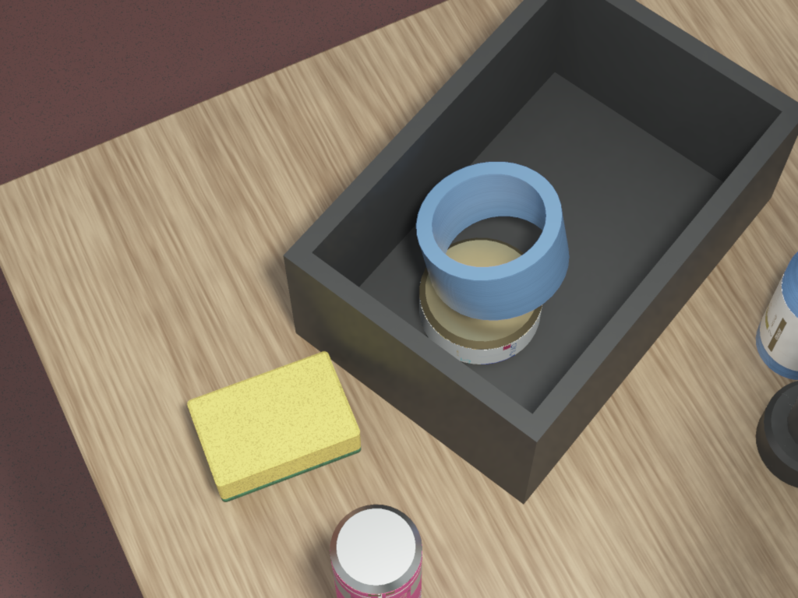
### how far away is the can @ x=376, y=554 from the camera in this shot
~890 millimeters.

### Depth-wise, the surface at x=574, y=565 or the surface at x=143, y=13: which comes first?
The surface at x=574, y=565.

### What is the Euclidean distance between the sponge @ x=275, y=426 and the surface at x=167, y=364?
~106 millimeters.

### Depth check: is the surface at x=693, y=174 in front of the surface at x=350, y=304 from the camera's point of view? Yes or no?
No.

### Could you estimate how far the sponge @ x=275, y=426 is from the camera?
~1028 millimeters.

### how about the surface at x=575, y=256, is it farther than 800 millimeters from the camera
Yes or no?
Yes.

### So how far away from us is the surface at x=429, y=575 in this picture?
~1021 millimeters.

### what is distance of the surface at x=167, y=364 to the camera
~1087 millimeters.

